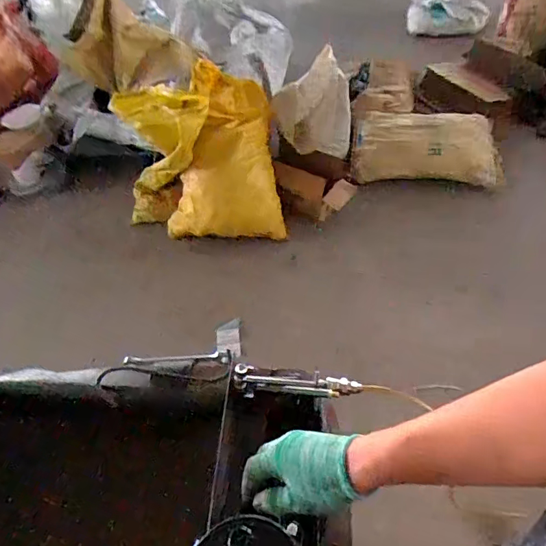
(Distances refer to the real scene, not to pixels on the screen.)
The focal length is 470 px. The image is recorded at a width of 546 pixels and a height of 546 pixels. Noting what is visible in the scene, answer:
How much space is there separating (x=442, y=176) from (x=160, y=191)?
122.5cm

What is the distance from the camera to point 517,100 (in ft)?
6.625

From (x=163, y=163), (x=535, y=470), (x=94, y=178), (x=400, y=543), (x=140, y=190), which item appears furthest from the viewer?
(x=94, y=178)

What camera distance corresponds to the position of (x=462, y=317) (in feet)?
5.594

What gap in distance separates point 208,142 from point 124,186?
679 millimetres

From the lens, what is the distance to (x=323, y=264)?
1824 mm

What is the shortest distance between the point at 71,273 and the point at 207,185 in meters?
0.656

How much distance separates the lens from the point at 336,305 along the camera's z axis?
6.096 feet

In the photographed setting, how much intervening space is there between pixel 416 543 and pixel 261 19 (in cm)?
203.5

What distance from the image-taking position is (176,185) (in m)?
1.817

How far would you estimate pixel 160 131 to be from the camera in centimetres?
156.3

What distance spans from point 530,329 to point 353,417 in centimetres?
92.9

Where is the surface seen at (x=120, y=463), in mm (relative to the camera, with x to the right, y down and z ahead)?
(-229, 285, 702)

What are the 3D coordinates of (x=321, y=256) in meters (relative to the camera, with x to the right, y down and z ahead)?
(0.189, -0.064, 1.814)

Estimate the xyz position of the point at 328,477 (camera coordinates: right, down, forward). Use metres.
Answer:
(0.053, 0.195, 0.446)

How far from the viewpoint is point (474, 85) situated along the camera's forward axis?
2346mm

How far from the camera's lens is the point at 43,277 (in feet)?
6.057

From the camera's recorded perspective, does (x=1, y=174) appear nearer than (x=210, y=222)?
No

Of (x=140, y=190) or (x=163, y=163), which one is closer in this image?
(x=163, y=163)

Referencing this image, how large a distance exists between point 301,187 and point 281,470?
1670 millimetres

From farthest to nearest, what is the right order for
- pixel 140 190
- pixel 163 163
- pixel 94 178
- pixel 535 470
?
pixel 94 178
pixel 140 190
pixel 163 163
pixel 535 470

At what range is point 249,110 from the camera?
170.3cm

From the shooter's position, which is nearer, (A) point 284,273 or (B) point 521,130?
(A) point 284,273
